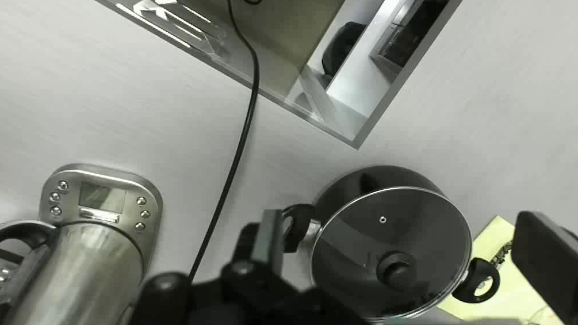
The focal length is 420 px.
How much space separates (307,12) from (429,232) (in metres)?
1.064

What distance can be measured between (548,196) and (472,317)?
0.293m

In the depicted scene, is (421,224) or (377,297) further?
(377,297)

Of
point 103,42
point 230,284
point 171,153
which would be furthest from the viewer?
point 171,153

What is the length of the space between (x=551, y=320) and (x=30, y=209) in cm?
100.5

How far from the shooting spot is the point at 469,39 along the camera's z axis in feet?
2.012

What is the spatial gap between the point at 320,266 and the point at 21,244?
442mm

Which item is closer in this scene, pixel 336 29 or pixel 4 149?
pixel 4 149

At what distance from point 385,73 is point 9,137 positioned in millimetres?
739

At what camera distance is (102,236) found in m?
0.654

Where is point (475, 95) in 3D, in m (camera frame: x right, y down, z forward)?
(0.293, -0.106, 0.647)

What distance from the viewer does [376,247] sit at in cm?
62.4

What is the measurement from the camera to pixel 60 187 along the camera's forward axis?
645 mm

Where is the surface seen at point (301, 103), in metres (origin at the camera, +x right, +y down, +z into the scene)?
(0.022, -0.103, 0.739)

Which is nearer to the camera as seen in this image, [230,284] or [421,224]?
[230,284]

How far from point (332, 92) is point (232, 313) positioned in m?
0.986

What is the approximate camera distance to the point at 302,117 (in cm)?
64.6

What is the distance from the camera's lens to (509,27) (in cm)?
60.9

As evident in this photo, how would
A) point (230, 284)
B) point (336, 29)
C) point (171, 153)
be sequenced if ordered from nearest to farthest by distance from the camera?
point (230, 284)
point (171, 153)
point (336, 29)

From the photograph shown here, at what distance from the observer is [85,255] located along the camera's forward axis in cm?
61.8

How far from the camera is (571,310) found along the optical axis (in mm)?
119

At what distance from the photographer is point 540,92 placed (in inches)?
25.73

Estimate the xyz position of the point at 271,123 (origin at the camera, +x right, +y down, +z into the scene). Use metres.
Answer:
(-0.026, -0.059, 0.644)
